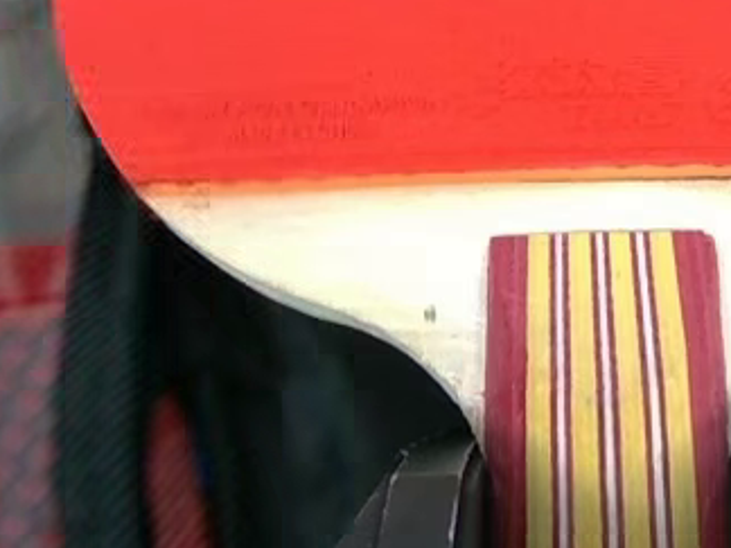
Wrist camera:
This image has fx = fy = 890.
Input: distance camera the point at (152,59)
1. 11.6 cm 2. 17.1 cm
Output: 1
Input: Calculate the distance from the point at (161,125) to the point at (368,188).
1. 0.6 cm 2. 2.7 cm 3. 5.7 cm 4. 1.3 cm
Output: 2
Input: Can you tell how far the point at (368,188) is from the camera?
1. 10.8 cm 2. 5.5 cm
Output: 1
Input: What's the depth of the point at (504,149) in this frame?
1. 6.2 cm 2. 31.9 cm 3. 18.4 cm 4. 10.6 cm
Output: 4
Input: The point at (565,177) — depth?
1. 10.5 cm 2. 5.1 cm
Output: 1
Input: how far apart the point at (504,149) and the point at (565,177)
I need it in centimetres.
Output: 0.8 cm
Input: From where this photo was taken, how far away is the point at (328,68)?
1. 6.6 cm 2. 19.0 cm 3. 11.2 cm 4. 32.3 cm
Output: 3
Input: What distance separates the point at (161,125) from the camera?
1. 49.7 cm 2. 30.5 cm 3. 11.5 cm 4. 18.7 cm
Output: 3
